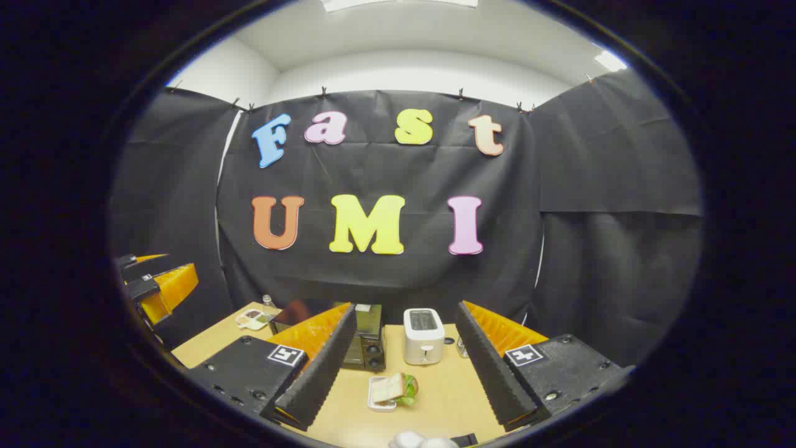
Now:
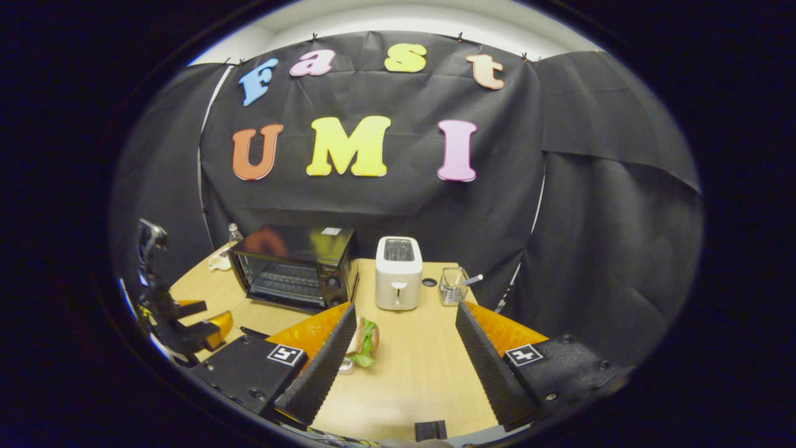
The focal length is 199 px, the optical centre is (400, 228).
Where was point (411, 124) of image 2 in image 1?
[423, 202]
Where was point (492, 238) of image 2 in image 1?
[500, 297]
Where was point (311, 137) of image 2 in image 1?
[332, 214]
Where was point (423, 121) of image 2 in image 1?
[434, 198]
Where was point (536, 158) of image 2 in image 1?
[535, 221]
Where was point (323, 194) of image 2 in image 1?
[346, 268]
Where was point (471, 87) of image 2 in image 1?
[474, 157]
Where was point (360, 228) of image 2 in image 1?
[384, 299]
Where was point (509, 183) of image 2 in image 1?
[512, 247]
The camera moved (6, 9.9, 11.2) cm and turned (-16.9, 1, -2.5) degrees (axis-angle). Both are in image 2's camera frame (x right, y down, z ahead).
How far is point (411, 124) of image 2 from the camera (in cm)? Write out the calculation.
Same point in image 1: (423, 202)
Lens distortion: too large to triangulate
Depth by eye: about 71.5 cm
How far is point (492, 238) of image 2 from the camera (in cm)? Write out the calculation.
Same point in image 1: (500, 297)
Lens distortion: too large to triangulate
Depth by eye: about 85.5 cm
